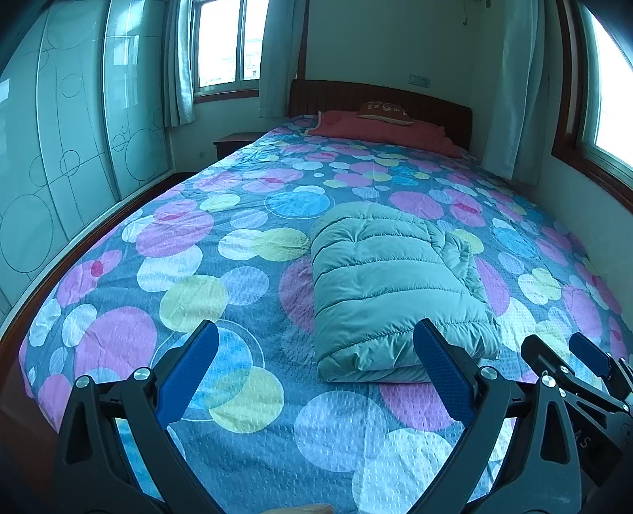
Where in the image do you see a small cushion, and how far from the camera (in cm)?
(386, 109), 130.1 cm

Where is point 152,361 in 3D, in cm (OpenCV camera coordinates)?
(-19.6, 12.7, 22.2)

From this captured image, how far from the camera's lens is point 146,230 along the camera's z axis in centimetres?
42.8

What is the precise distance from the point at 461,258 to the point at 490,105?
1.735 meters

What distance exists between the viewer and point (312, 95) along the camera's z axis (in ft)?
5.187

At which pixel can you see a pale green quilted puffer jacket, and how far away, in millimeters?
(392,285), 250 millimeters

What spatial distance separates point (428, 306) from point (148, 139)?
2499 millimetres

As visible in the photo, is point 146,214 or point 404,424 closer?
point 404,424

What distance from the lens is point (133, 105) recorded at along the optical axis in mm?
1360

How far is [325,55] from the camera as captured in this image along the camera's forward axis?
56.57 inches

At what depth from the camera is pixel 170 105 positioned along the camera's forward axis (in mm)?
1637

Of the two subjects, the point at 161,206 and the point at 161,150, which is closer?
the point at 161,206

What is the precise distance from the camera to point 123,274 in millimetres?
328

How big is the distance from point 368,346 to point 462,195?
70.7 centimetres

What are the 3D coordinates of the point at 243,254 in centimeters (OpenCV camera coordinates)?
(-12.4, -0.3, 39.4)

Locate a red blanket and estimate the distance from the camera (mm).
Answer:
(380, 131), 1304 mm

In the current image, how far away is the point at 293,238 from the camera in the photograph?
44.6cm

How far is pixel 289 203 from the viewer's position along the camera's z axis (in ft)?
1.807

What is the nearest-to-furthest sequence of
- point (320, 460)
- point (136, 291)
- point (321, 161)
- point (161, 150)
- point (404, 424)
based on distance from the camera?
point (320, 460)
point (404, 424)
point (136, 291)
point (321, 161)
point (161, 150)

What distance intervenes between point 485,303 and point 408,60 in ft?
6.514
